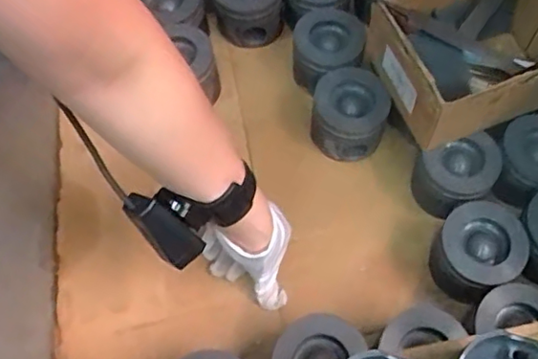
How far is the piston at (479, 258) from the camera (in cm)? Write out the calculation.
Edge pixels: (476, 201), (476, 302)
Physical span ≈ 10.9 cm
Apparent span = 302 - 201 = 101 px
Focal length ≈ 570 px
Depth = focal length × physical span / apparent span = 570 × 10.9 / 101 = 61.5 cm
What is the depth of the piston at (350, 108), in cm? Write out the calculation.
Edge pixels: (350, 66), (350, 161)
Physical span ≈ 11.5 cm
Apparent span = 161 - 66 = 95 px
Depth = focal length × physical span / apparent span = 570 × 11.5 / 95 = 69.0 cm
